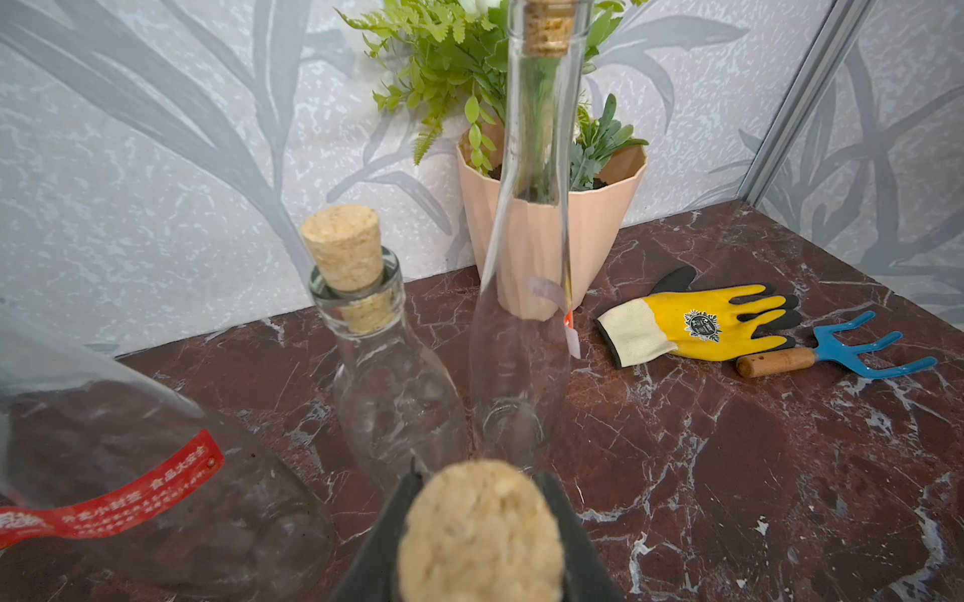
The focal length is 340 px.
From the lens, the red label at (x=118, y=510) is about 5.2 inches away.
A grasp on the cork at (x=339, y=233) requires a jaw opening of about 0.8 inches.
The distance between the lens and the cork at (x=339, y=233) is 3.9 inches.
Measured in 3D, the distance from the tall bottle at (x=132, y=473) to the cork at (x=339, y=233) is 5.2 inches.
